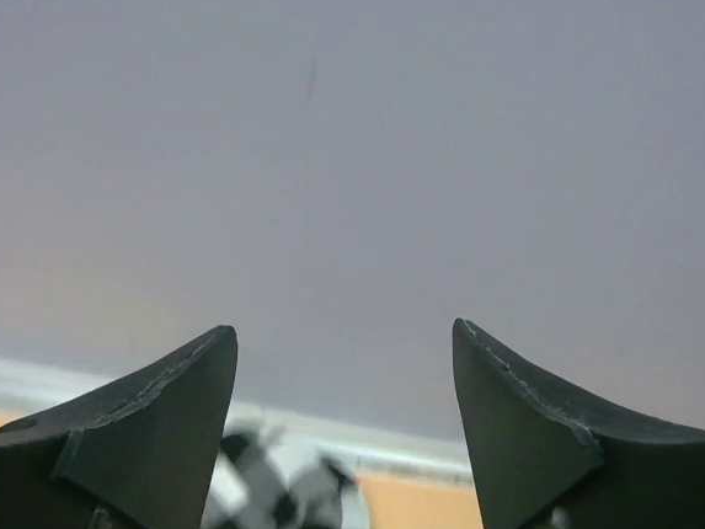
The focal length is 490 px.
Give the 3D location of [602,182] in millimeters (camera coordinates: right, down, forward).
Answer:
(132, -43, 254)

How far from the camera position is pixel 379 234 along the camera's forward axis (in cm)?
29.3

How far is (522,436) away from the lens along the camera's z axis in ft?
0.281

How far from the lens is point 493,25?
0.210 m

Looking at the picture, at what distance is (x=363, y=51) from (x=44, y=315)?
343mm

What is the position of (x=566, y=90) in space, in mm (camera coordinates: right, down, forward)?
(100, -81, 225)

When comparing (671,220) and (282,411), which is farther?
(282,411)

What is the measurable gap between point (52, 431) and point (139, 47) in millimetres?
215

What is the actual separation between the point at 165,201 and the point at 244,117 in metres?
0.083

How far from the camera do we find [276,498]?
389 mm

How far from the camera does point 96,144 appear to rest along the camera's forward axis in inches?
10.87

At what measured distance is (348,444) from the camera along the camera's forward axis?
1.468 ft

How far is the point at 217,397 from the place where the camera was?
0.423 feet

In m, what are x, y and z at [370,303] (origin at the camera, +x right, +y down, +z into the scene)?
(0.013, 0.027, 0.335)

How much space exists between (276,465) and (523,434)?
0.372m

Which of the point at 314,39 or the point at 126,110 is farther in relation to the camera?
the point at 126,110

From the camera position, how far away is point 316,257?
31.3cm

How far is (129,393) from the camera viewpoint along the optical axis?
91 millimetres

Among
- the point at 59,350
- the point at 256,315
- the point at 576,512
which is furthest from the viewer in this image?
the point at 59,350

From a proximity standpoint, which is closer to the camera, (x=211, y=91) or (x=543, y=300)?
(x=211, y=91)

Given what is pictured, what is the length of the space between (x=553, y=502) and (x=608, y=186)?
224 mm

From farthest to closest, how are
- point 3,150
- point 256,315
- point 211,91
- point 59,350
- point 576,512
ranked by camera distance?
point 59,350
point 256,315
point 3,150
point 211,91
point 576,512

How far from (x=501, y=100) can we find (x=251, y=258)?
0.594 ft
